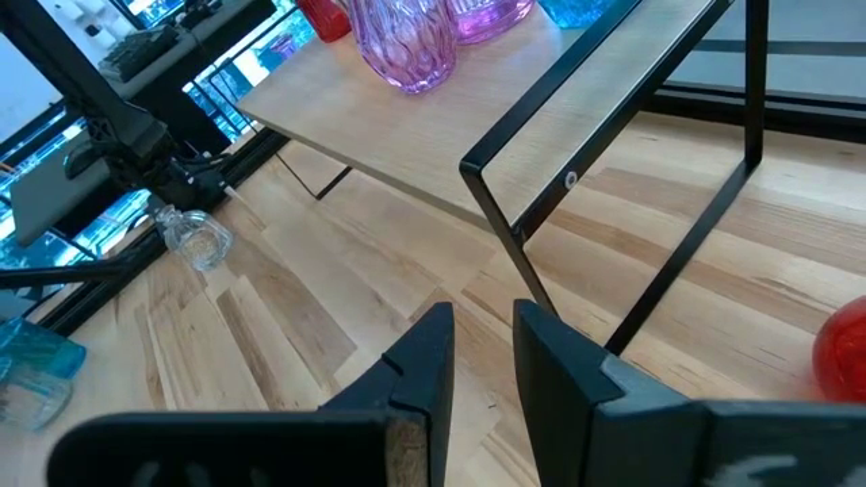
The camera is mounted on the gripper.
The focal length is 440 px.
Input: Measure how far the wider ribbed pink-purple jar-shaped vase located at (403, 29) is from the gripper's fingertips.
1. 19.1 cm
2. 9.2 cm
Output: 1
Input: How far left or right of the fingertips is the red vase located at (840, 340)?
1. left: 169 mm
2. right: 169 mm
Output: 2
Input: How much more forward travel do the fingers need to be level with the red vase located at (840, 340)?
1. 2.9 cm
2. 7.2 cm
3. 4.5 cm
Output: 2
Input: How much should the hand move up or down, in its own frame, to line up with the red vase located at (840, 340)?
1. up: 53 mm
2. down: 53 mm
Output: 2
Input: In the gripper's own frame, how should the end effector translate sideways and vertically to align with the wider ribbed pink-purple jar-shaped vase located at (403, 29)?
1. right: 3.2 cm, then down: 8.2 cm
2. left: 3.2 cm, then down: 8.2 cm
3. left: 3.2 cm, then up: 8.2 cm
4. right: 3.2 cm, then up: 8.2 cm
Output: 3
